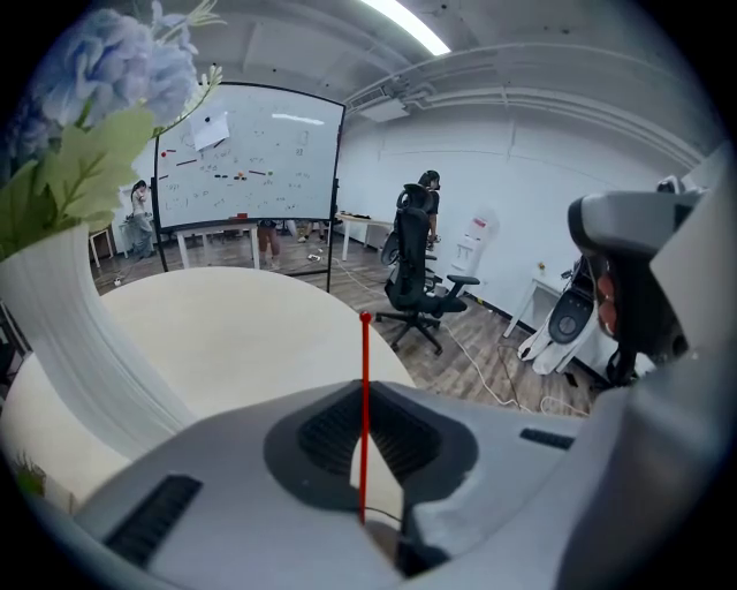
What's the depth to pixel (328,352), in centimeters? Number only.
29.6
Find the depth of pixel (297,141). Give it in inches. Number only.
33.7
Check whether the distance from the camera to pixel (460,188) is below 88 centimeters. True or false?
False
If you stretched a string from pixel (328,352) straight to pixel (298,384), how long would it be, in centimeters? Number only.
7.9
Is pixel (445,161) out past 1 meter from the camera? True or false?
True
